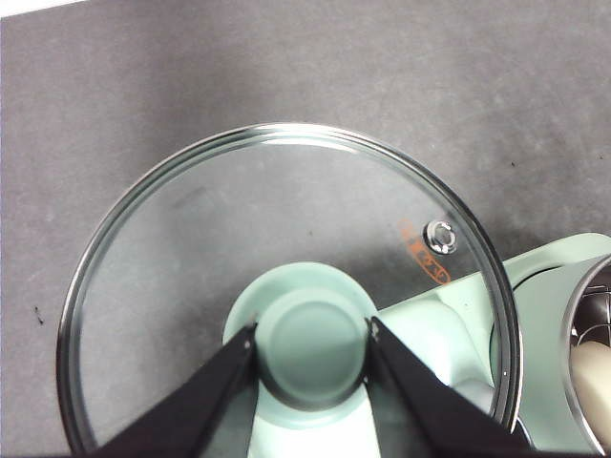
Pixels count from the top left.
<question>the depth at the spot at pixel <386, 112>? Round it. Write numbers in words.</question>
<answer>Seventeen inches.</answer>
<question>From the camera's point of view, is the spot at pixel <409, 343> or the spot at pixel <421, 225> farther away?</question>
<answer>The spot at pixel <421, 225>.</answer>
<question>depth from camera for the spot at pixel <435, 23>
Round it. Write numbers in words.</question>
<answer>Nineteen inches.</answer>
